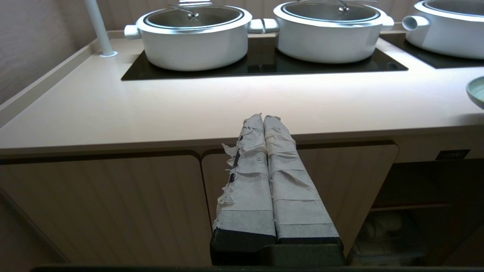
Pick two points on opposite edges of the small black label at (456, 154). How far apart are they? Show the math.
True span ≈ 6.6 cm
Edge pixels: (438, 155), (467, 154)
Span in the image = √((467 − 438)² + (155 − 154)²) = 29 px
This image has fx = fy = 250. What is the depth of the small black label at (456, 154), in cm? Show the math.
Depth = focal length × true span ÷ span in the image = 250 × 6.6 ÷ 29 = 56.9 cm
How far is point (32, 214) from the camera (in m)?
0.583
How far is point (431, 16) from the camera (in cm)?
77.7
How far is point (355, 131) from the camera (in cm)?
48.0
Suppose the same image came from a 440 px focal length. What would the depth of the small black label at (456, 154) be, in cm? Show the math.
Depth = focal length × true span ÷ span in the image = 440 × 6.6 ÷ 29 = 100.1 cm
